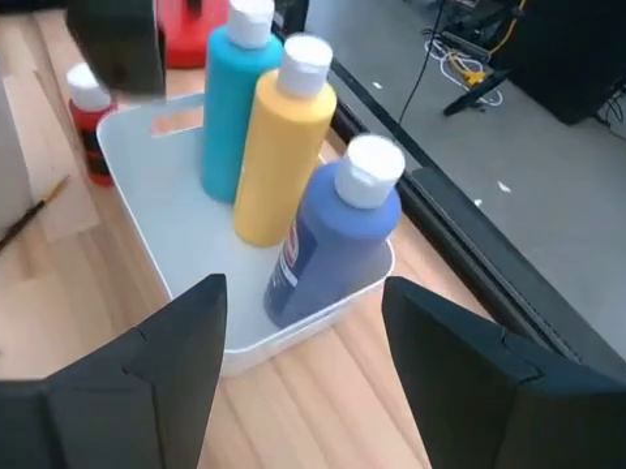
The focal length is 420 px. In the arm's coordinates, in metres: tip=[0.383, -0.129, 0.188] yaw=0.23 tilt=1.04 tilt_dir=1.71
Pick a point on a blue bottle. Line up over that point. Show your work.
Blue bottle: pixel (350, 206)
Going straight down, the gripper lands at: (238, 460)
Error right in the picture: about 0.033 m
Error up in the picture: about 0.081 m
Picture right, in the arm's axes = (cos(yaw), sin(yaw)) = (cos(0.23), sin(0.23)) = (0.974, 0.228)
Picture up, in the arm's axes = (-sin(yaw), cos(yaw)) = (-0.228, 0.974)
Move = error right * picture right + error up * picture up = 0.033 * (0.974, 0.228) + 0.081 * (-0.228, 0.974) = (0.014, 0.086) m
Goal = tip + move = (0.383, -0.129) + (0.014, 0.086) = (0.397, -0.043) m
Length of the move = sqrt(0.014^2 + 0.086^2) = 0.087 m
Lined up already (within 0.02 m)? 0.087 >= 0.02, so no
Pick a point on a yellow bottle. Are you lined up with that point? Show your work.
Yellow bottle: pixel (295, 102)
Going straight down, the gripper lands at: (238, 460)
Error right in the picture: about 0.009 m
Error up in the picture: about 0.160 m
Picture right, in the arm's axes = (cos(yaw), sin(yaw)) = (cos(0.23), sin(0.23)) = (0.974, 0.228)
Picture up, in the arm's axes = (-sin(yaw), cos(yaw)) = (-0.228, 0.974)
Move = error right * picture right + error up * picture up = 0.009 * (0.974, 0.228) + 0.160 * (-0.228, 0.974) = (-0.028, 0.158) m
Goal = tip + move = (0.383, -0.129) + (-0.028, 0.158) = (0.355, 0.029) m
Length of the move = sqrt((-0.028)^2 + 0.158^2) = 0.160 m
Lined up (within 0.02 m)? 0.160 >= 0.02, so no
